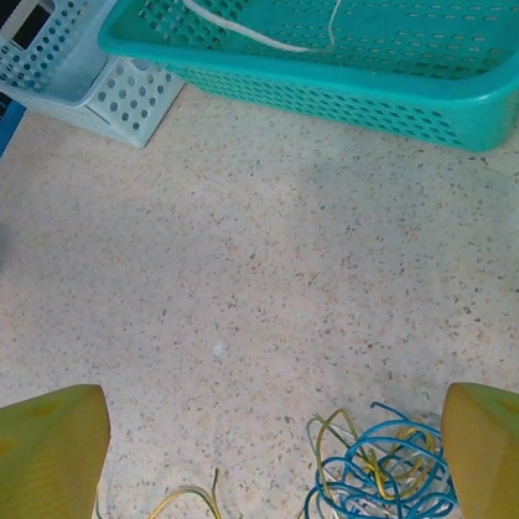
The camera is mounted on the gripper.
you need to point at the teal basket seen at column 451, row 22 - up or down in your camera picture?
Up

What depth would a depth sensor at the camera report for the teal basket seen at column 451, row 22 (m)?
0.35 m

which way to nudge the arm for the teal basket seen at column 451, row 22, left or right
Right

